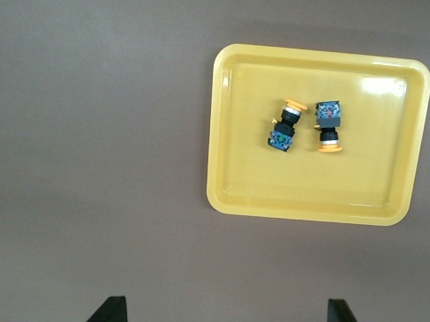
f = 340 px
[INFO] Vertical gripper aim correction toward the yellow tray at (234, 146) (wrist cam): up
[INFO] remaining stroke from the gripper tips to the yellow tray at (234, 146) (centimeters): 41.3
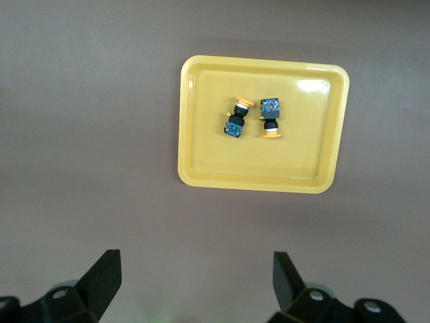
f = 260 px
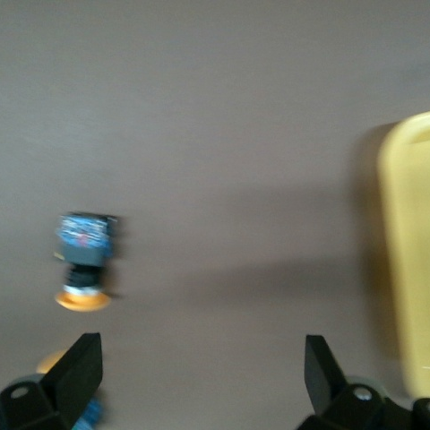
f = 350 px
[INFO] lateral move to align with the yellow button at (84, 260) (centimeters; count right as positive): -10.7
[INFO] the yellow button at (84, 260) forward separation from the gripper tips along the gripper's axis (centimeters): 12.3
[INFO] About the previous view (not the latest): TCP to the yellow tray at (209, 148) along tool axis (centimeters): 41.0
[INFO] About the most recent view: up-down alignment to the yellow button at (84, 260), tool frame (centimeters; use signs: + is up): +1.0
